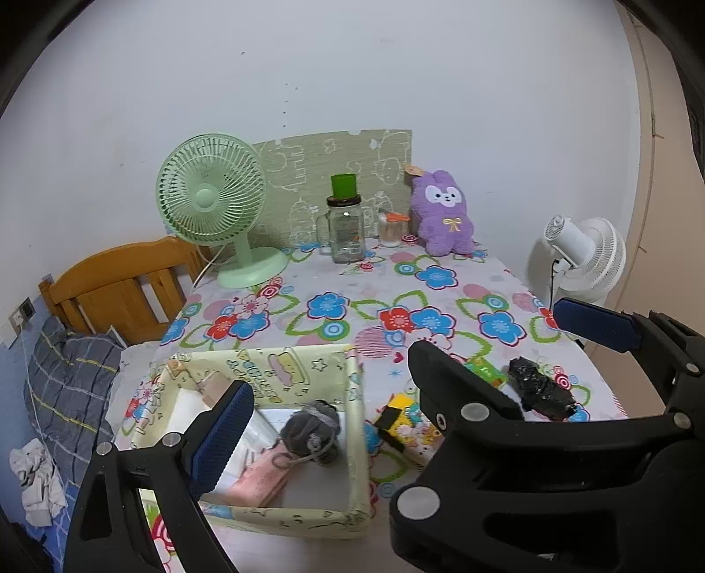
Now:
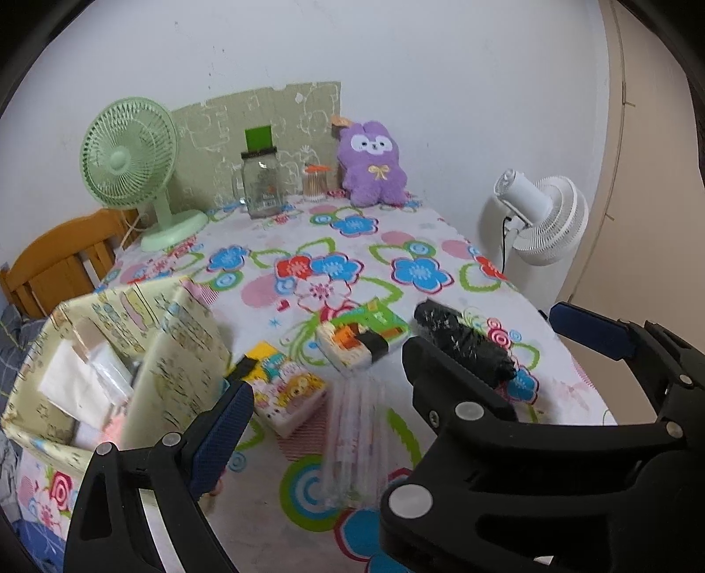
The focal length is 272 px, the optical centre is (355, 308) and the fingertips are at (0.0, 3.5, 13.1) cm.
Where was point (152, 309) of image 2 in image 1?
[306, 370]
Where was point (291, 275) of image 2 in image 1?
[396, 328]
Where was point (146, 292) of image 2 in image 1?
[302, 355]
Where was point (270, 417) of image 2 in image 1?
[421, 454]
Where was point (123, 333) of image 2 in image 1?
[260, 386]
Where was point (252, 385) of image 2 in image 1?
[399, 430]
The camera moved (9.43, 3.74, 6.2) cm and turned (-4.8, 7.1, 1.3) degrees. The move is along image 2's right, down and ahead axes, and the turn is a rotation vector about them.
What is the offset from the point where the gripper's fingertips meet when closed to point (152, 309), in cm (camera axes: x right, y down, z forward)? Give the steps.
In image 1: (306, 370)
Lens distortion: too large to triangulate
Estimated depth: about 18.0 cm
Right of the camera: about -17.0 cm
Down from the camera: about 0.1 cm
From the fingertips = (right, down, depth) - fingertips = (-17.0, 0.1, 18.0) - (0.0, 3.5, 13.1) = (-17.0, -3.4, 4.9) cm
Between the fingers? no
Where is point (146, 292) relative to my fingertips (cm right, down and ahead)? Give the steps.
In image 1: (302, 355)
Lens distortion: too large to triangulate
Estimated depth: about 17.2 cm
Right of the camera: about -17.0 cm
Down from the camera: about -1.3 cm
From the fingertips = (right, down, depth) - fingertips = (-17.0, -1.3, 17.2) - (0.0, 3.5, 13.1) = (-17.0, -4.8, 4.1) cm
Between the fingers? no
